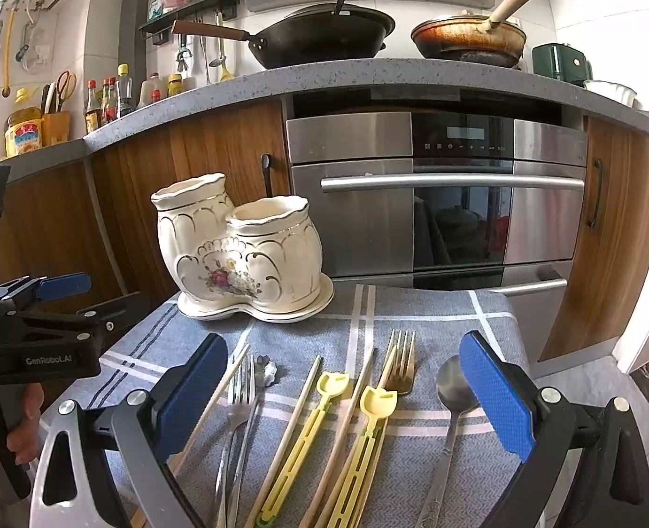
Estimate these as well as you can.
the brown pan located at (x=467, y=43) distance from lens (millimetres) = 459
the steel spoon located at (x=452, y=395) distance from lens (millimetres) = 182
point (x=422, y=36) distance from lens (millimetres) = 528
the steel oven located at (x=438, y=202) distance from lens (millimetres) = 461
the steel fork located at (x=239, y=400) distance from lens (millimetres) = 212
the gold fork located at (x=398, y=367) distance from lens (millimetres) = 219
